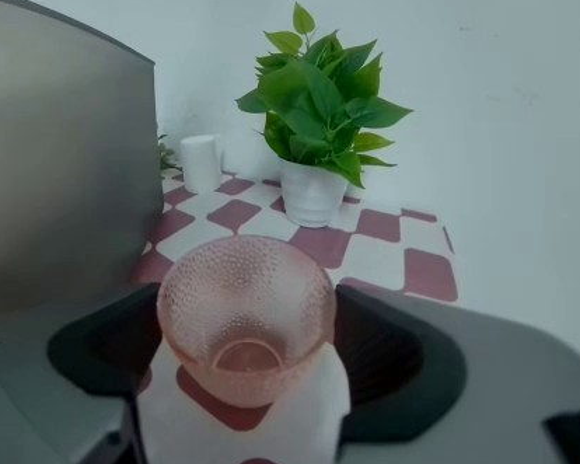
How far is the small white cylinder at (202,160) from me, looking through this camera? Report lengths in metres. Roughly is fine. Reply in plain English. Around 0.35 metres.
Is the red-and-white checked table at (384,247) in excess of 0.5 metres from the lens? No.
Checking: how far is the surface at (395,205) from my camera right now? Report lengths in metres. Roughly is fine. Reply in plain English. The depth is 0.38 metres.
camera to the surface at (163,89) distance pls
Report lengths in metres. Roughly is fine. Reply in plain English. About 0.46 metres.
